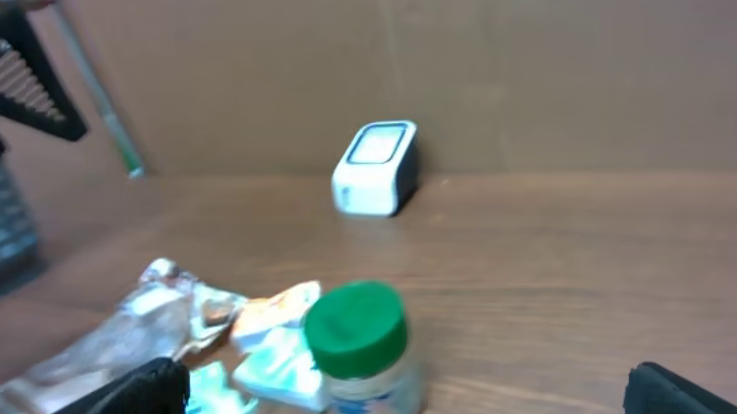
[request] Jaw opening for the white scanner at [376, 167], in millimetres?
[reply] 111 mm.
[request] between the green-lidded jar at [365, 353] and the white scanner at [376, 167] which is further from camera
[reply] The white scanner.
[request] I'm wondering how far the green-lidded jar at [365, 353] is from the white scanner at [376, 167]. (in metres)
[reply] 0.340 m.
